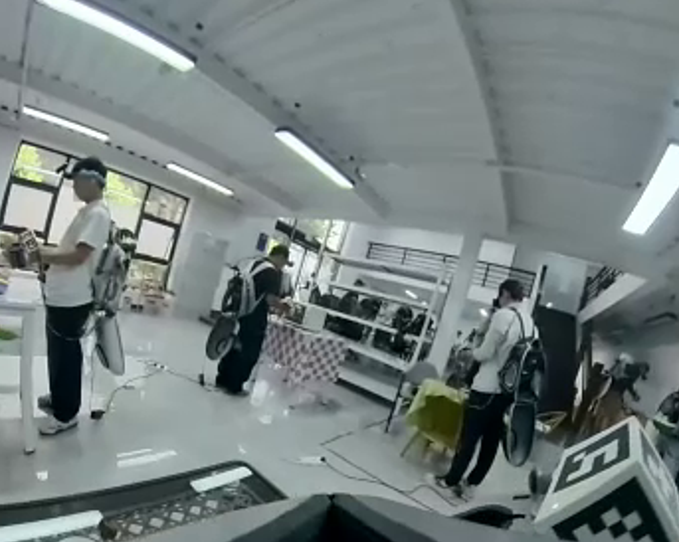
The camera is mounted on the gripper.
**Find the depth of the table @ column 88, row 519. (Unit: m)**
0.29 metres

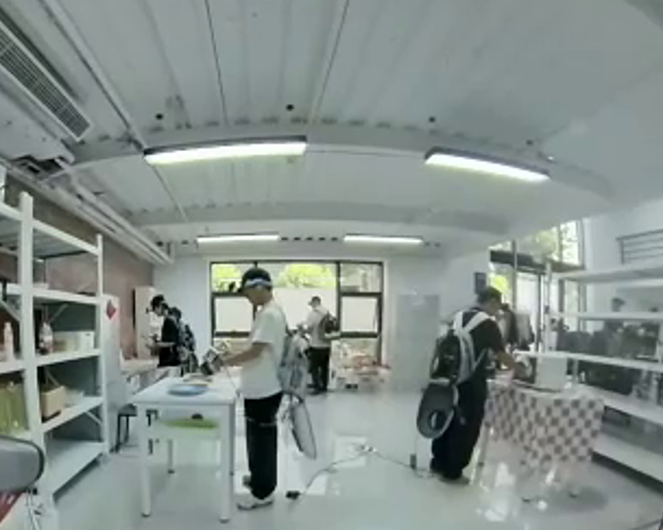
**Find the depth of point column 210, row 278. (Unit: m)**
5.14 metres

